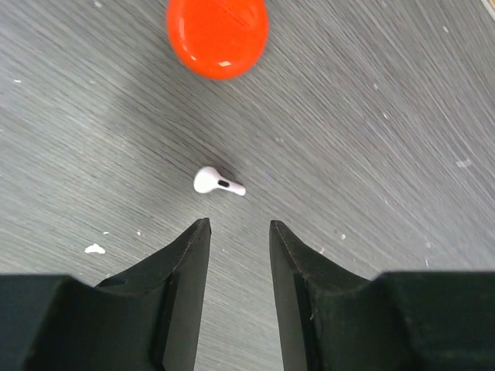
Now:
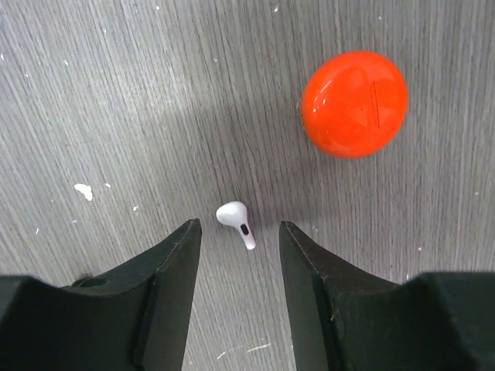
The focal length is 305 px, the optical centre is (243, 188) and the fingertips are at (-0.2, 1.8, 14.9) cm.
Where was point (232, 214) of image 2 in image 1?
[206, 180]
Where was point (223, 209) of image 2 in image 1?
[197, 181]
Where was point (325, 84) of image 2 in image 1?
[181, 29]
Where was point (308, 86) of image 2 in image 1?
[172, 41]
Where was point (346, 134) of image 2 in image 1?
[230, 51]
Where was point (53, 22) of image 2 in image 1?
out of view
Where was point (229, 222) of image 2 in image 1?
[209, 187]
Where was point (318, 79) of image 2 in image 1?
[174, 30]
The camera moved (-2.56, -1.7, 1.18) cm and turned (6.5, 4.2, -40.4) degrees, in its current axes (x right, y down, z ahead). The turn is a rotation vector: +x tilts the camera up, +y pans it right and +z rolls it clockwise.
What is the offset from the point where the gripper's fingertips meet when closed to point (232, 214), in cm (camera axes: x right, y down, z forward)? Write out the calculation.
Match in image 1: (206, 180)
Lens distortion: small
With the camera's turn undone = (206, 180) rotated by (-6.5, -4.2, 40.4) degrees = (187, 182)
Disparity in x = 187 - 232 = -45 px
Pixels from centre = 187 - 243 = -56 px
Depth = (focal length * move right - pixels from centre * move ahead) / disparity = (305 * (-2.56) - (-56) * 1.18) / (-45) = (-780.8 - (-66.08)) / (-45) = -714.72 / (-45) = 15.9 cm
Right of the camera = (x - centre x) * depth / focal length = (232 - 243) * 15.9 / 305 = -0.6 cm
Down from the camera = (y - centre y) * depth / focal length = (214 - 188) * 15.9 / 305 = 1.4 cm
From the fingertips = (right, down, depth) - fingertips = (-0.6, 1.4, 15.9) - (-0.2, 1.8, 14.9) = (-0.4, -0.4, 1.0) cm
Between the fingers? maybe
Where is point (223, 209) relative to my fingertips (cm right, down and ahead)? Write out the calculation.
Match in image 1: (197, 181)
Lens distortion: small
With the camera's turn undone = (197, 181) rotated by (-6.5, -4.2, 40.4) degrees = (180, 177)
Disparity in x = 180 - 223 = -43 px
Pixels from centre = 180 - 243 = -63 px
Depth = (focal length * move right - pixels from centre * move ahead) / disparity = (305 * (-2.56) - (-63) * 1.18) / (-43) = (-780.8 - (-74.34)) / (-43) = -706.46 / (-43) = 16.4 cm
Right of the camera = (x - centre x) * depth / focal length = (223 - 243) * 16.4 / 305 = -1.1 cm
Down from the camera = (y - centre y) * depth / focal length = (209 - 188) * 16.4 / 305 = 1.1 cm
From the fingertips = (right, down, depth) - fingertips = (-1.1, 1.1, 16.4) - (-0.2, 1.8, 14.9) = (-0.9, -0.7, 1.5) cm
Between the fingers? maybe
